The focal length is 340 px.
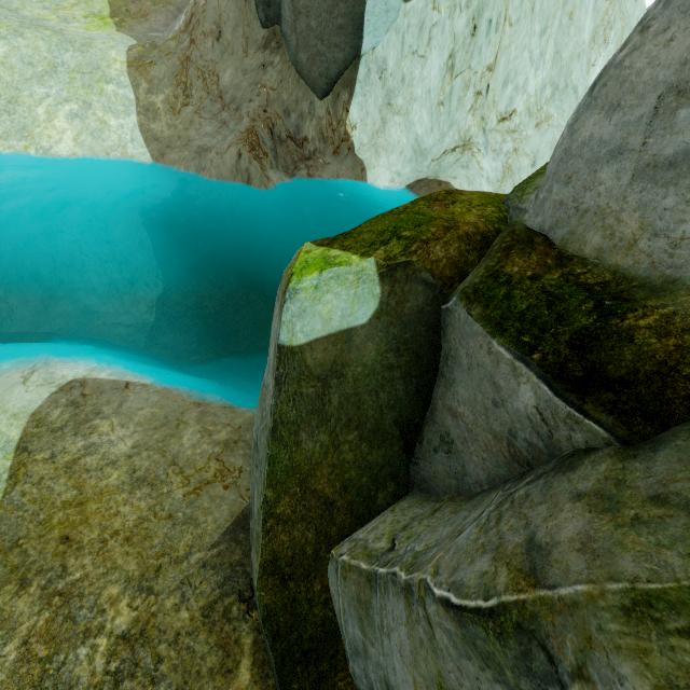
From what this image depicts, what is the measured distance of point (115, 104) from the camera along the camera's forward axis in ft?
55.6

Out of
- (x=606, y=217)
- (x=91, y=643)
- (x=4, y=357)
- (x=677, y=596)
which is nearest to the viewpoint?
(x=677, y=596)

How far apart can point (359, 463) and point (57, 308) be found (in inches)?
699

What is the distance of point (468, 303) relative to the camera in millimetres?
3527

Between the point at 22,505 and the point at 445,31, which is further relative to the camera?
the point at 445,31

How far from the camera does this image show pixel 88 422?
7.93 metres

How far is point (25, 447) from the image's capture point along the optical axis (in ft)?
24.3

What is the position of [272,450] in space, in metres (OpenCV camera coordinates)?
(-1.17, 1.69, 5.54)

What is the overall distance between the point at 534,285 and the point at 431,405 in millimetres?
1921

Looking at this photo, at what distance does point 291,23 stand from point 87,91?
34.5 ft

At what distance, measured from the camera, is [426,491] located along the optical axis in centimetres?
440

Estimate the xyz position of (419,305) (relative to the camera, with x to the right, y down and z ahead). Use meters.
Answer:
(0.93, -0.49, 4.28)

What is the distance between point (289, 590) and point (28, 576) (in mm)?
4708

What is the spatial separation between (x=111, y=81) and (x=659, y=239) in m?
23.3

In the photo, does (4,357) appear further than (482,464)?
Yes

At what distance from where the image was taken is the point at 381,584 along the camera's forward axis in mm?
3117

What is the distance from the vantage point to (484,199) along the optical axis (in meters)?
5.15

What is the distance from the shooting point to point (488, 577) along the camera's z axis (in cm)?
201

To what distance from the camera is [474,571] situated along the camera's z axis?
211 cm

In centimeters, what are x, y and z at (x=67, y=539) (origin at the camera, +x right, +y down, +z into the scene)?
(-519, 364, 645)

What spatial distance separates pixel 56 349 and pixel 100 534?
604 centimetres

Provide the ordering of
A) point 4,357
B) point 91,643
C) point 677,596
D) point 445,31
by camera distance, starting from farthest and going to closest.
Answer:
point 445,31, point 4,357, point 91,643, point 677,596
